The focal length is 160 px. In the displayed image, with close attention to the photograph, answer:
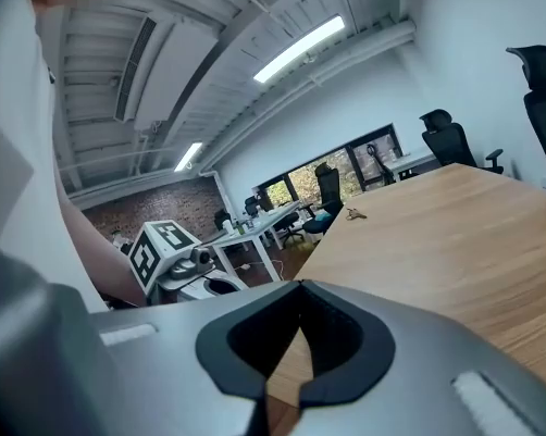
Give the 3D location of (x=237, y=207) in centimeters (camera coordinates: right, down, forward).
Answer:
(-105.6, -31.6, 492.7)

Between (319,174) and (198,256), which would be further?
(319,174)

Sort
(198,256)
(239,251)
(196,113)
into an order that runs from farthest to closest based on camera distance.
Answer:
(239,251) > (196,113) > (198,256)

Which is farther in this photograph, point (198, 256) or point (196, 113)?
point (196, 113)

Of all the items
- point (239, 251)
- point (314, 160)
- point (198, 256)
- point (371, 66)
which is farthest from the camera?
point (239, 251)

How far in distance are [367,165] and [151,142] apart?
14.032 ft

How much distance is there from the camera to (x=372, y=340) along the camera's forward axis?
0.194ft

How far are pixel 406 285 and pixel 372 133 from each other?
10.070 ft

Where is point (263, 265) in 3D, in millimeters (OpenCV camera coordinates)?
(-161, 788, 2708)

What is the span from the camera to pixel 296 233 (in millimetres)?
3108

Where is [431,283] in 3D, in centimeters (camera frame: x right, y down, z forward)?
(28.4, 13.0, 21.3)

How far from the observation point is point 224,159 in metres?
4.516

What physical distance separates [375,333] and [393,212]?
2.159 ft

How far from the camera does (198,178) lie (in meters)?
4.596

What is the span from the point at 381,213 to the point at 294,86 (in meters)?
2.497

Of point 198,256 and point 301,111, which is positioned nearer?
point 198,256

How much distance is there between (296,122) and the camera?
9.883ft

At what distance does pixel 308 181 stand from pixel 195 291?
11.806ft

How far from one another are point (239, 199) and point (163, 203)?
79.12 inches

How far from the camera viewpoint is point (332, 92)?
2387mm

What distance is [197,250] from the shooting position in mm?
227

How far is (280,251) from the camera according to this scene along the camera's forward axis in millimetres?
2980

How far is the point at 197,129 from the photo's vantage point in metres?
3.153
